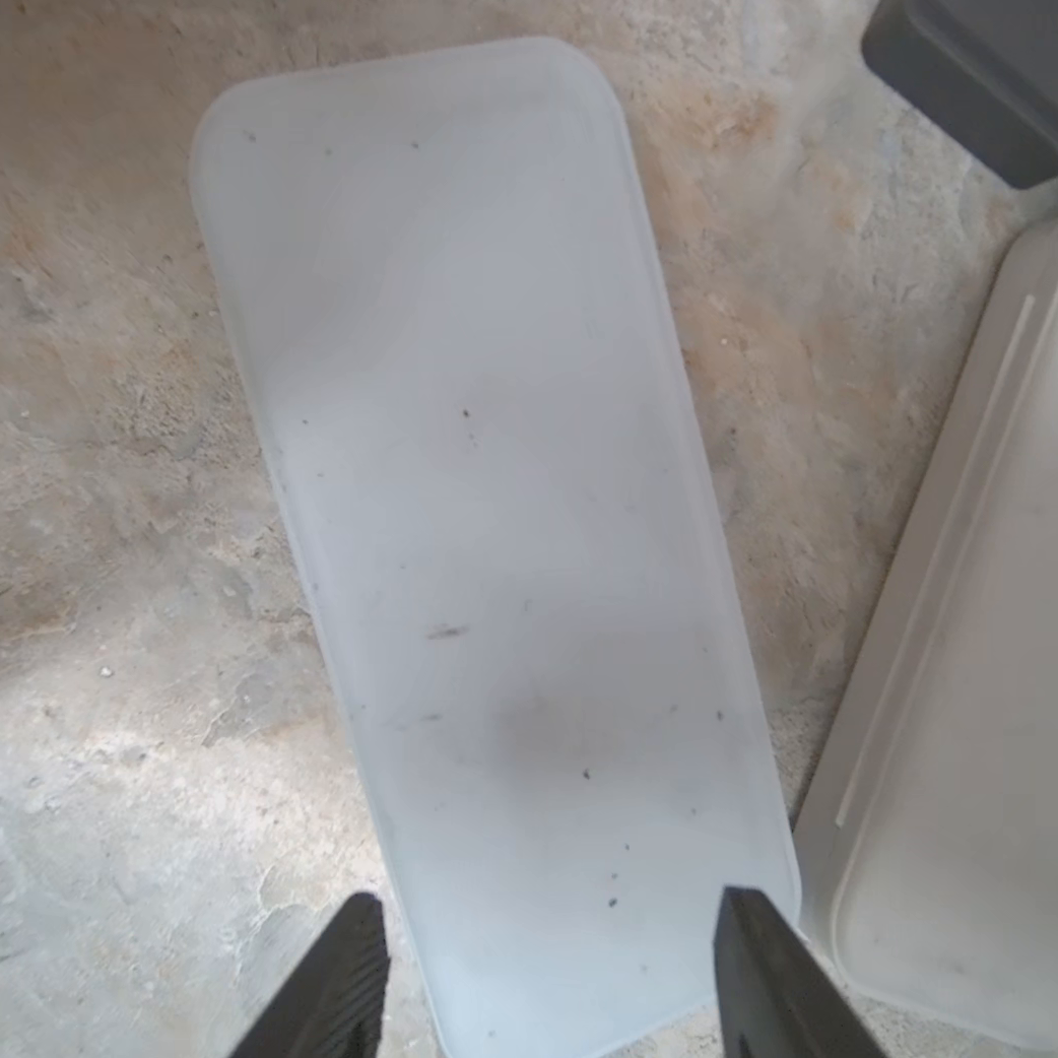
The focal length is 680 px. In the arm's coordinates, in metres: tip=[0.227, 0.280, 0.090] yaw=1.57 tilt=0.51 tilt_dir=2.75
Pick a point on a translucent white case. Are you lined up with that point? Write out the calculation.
Translucent white case: pixel (493, 517)
Where the gripper would land: (499, 760)
Offset right in the picture ≈ -0.002 m
Offset up in the picture ≈ 0.052 m
Picture right, in the arm's axes = (cos(yaw), sin(yaw)) = (cos(1.57), sin(1.57)) = (0.001, 1.000)
Picture up, in the arm's axes = (-sin(yaw), cos(yaw)) = (-1.000, 0.001)
Move = offset right × picture right + offset up × picture up = -0.002 × (0.001, 1.000) + 0.052 × (-1.000, 0.001) = (-0.052, -0.002) m
Target = tip + move = (0.227, 0.280) + (-0.052, -0.002) = (0.175, 0.278) m
Distance to move = √((-0.052)² + (-0.002)²) = 0.052 m
Lined up (within 0.02 m)? 0.052 ≥ 0.02, so no
